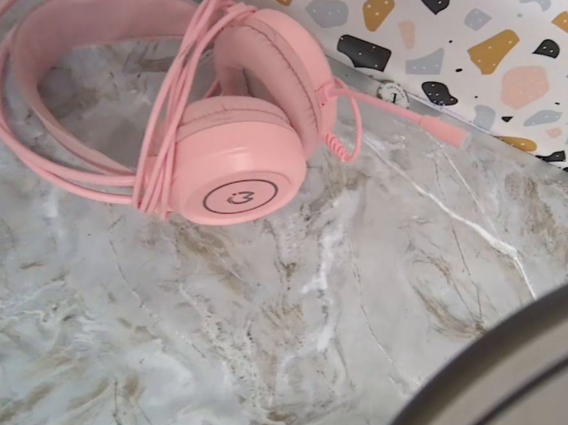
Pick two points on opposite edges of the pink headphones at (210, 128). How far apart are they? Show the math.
Actual span ≈ 14.0 cm
Opposite edges: (188, 218), (241, 4)
Span in the image = sqrt((241 - 188)^2 + (218 - 4)^2) = 220 px
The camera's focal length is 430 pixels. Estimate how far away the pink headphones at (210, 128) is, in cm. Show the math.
Depth = focal length * actual span / span in the image = 430 * 14.0 / 220 = 27.4 cm
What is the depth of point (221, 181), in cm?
26.8
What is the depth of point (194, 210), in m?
0.294
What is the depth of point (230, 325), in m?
0.328
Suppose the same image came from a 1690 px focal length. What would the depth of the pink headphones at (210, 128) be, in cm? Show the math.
Depth = focal length * actual span / span in the image = 1690 * 14.0 / 220 = 107.5 cm
